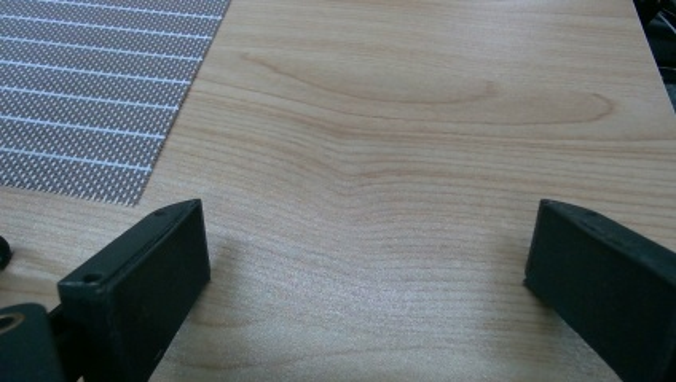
Input: What depth does the camera see the spot at pixel (391, 89) at? Round it.
Output: 0.13 metres
Input: How much distance lies between the spot at pixel (585, 199) and the spot at pixel (61, 152), point to point? Round it.
Output: 0.17 metres
Input: Range to the spot at pixel (228, 169)? Round it.
Output: 0.11 metres
Input: How far are the spot at pixel (354, 279) and the spot at pixel (267, 196) from each other? Round it.
Output: 0.04 metres
Input: What's the distance to the spot at pixel (61, 152) from the camera position? Round it.
Output: 0.12 metres
Input: I need the actual distance from the spot at pixel (228, 169) to the spot at pixel (391, 89), not the on-screen one. Round it.
Output: 0.07 metres
Input: The spot at pixel (166, 128): more than 0.082 metres from the lens or not?
Output: yes
Input: i need the depth for the spot at pixel (354, 279)
Round it.
Output: 0.10 metres
